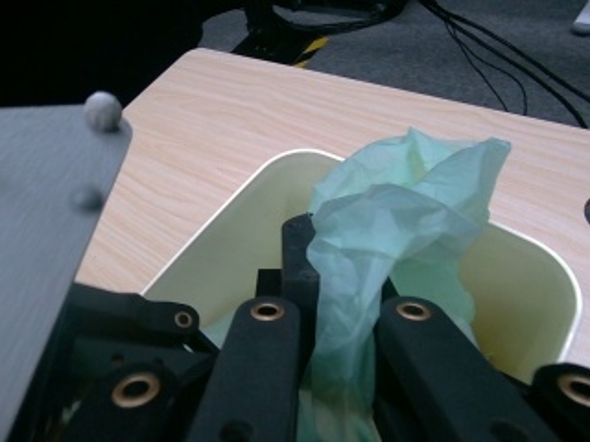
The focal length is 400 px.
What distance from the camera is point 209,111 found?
49.1 cm

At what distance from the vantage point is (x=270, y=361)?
0.060 m

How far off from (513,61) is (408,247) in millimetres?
1528

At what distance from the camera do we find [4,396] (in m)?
0.058

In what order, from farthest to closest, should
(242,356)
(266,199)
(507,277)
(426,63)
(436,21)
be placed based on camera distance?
(436,21)
(426,63)
(266,199)
(507,277)
(242,356)

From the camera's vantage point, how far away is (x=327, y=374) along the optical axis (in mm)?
78

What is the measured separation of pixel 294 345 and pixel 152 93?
554 mm

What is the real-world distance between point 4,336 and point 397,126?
0.400m

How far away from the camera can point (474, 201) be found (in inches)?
4.20

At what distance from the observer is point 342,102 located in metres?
0.452

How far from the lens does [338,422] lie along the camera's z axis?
77mm

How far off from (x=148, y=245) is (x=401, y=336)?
0.360 meters

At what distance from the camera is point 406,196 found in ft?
0.315

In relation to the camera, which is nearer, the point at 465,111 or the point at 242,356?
the point at 242,356

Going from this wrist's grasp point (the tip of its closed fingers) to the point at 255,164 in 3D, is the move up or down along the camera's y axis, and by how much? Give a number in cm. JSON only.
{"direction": "up", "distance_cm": 6.6}

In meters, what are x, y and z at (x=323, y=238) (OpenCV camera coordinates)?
(0.007, 0.004, 0.093)

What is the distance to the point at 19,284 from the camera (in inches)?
3.09

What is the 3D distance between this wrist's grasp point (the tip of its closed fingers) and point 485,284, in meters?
0.129

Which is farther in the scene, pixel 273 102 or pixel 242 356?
pixel 273 102

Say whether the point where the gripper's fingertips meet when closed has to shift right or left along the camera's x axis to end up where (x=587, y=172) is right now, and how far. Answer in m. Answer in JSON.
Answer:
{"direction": "right", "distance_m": 0.240}

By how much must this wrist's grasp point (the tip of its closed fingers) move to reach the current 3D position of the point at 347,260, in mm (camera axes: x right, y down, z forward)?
(6, 2, -25)

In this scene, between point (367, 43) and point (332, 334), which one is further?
point (367, 43)

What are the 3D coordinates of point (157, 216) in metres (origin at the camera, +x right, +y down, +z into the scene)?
(-0.142, -0.005, 0.408)

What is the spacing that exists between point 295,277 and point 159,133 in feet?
1.488

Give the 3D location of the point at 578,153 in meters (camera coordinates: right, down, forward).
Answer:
(0.246, -0.059, 0.355)

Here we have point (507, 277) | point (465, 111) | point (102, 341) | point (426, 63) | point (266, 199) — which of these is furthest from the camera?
point (426, 63)

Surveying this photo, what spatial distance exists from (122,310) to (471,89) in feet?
4.721
